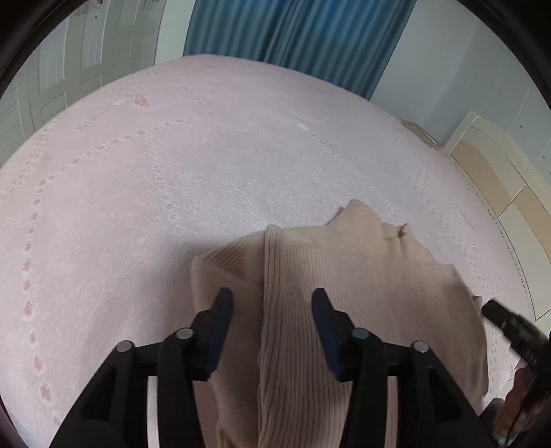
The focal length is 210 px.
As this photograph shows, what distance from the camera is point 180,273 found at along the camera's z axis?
16.4cm

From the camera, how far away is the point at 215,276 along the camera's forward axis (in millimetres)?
140

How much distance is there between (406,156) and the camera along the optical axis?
1.909 ft

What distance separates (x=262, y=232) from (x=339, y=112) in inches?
26.16

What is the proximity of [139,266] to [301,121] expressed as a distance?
0.454 meters

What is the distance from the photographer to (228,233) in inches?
7.85

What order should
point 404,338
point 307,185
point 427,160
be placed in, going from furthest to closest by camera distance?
1. point 427,160
2. point 307,185
3. point 404,338

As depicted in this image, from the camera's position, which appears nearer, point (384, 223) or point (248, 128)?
point (384, 223)

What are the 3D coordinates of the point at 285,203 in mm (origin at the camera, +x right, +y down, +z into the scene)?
(16, -43, 248)

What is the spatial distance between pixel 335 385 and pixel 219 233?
16.1 centimetres

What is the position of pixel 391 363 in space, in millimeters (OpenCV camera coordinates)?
(46, 48, 62)

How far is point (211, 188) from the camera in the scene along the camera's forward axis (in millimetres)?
231

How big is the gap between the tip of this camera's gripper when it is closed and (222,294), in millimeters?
34

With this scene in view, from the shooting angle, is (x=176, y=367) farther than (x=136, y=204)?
No

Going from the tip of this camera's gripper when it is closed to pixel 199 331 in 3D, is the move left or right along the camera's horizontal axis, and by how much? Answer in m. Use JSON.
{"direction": "left", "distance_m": 0.030}

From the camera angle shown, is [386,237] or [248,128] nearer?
[386,237]

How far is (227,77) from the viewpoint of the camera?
1.900ft

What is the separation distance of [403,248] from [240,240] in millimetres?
211

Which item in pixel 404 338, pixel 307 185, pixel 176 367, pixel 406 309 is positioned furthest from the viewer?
pixel 307 185

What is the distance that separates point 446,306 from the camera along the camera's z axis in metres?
0.211

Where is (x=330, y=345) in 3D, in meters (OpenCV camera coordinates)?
(0.024, 0.043, 0.076)

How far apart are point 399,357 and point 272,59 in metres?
2.144

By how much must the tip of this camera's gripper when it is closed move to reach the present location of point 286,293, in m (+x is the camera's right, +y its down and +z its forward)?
(0.010, 0.003, 0.019)

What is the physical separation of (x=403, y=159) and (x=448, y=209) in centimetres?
21.3

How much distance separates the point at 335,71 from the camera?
146.6cm

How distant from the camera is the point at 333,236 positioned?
0.708ft

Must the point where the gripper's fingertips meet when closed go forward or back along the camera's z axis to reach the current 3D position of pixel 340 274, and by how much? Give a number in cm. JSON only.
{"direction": "forward", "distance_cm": 6.1}
